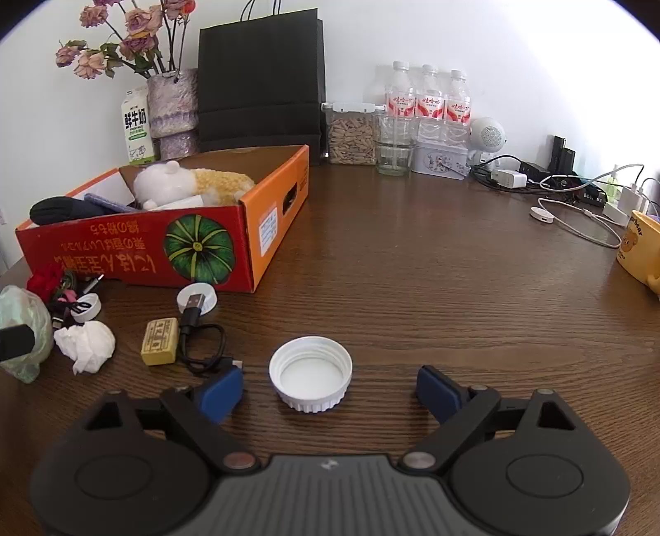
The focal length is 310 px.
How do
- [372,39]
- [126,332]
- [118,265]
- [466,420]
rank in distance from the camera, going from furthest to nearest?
[372,39], [118,265], [126,332], [466,420]

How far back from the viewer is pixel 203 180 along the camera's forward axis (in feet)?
0.955

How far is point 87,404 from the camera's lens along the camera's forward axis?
137mm

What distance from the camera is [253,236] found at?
20.4cm

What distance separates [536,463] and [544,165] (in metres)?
0.814

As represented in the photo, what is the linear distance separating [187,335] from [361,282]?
135 mm

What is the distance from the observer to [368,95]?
0.556m

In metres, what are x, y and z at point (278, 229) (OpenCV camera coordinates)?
(-0.047, -0.062, 0.270)

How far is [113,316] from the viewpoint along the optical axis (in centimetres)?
20.3

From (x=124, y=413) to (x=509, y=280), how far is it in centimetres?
28.5

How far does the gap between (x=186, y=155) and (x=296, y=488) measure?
2.326ft

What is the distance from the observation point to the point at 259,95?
482 mm

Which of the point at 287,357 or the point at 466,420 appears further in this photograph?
the point at 287,357

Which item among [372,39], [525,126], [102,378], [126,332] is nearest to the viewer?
[102,378]

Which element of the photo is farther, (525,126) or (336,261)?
(525,126)

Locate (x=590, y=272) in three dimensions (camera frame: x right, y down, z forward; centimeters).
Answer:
(30.4, -3.0, 26.1)

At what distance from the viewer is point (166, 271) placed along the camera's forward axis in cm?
21.8

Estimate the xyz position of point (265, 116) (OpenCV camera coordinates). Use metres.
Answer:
(-0.125, -0.348, 0.506)

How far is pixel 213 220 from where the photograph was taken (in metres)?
0.186

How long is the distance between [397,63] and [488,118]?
22.5cm

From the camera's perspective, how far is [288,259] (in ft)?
0.874

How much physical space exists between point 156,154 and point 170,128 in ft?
0.351
